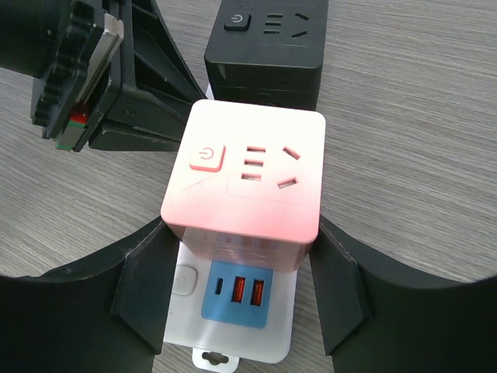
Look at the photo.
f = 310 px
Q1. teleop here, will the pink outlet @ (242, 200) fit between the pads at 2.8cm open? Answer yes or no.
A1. No.

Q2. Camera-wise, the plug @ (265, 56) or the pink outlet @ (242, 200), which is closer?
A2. The pink outlet.

